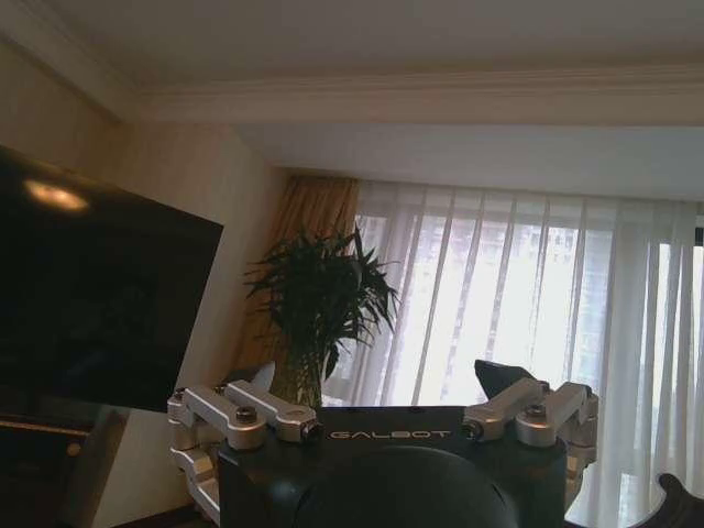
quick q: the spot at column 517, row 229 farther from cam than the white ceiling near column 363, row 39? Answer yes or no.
yes
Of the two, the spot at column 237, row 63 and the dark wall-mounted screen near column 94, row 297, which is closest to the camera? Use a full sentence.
Depth-wise, of the spot at column 237, row 63 and the dark wall-mounted screen near column 94, row 297, the nearer is the dark wall-mounted screen near column 94, row 297.
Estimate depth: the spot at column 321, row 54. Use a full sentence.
The camera sees the spot at column 321, row 54 at a depth of 6.7 feet.
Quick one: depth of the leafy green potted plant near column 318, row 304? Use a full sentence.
Looking through the camera, the leafy green potted plant near column 318, row 304 is about 6.5 feet away.
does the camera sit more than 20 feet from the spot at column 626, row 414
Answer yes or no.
no
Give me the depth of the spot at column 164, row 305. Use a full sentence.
The camera depth at the spot at column 164, row 305 is 6.6 feet.
